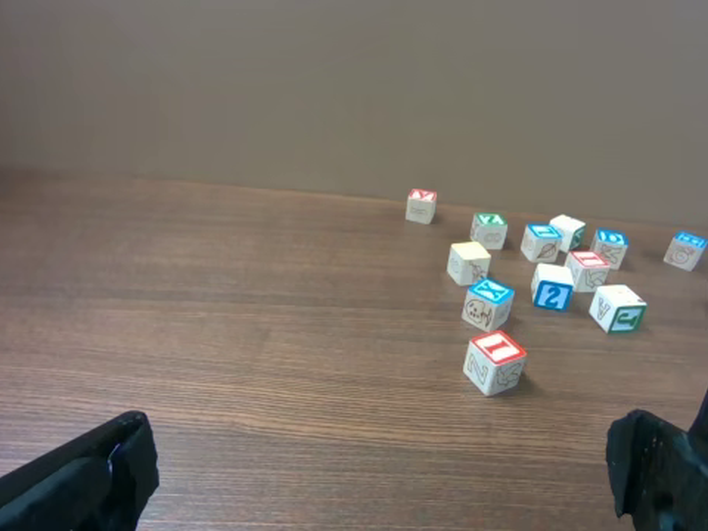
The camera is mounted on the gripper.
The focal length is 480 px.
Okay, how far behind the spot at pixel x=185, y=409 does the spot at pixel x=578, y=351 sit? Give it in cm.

roughly 6.6 centimetres

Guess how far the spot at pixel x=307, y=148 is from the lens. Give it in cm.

roughly 59.9 centimetres

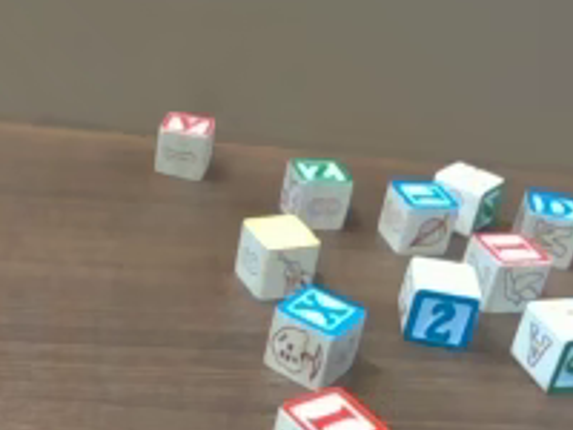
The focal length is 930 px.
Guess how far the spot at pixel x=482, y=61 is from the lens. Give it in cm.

roughly 63.5 centimetres

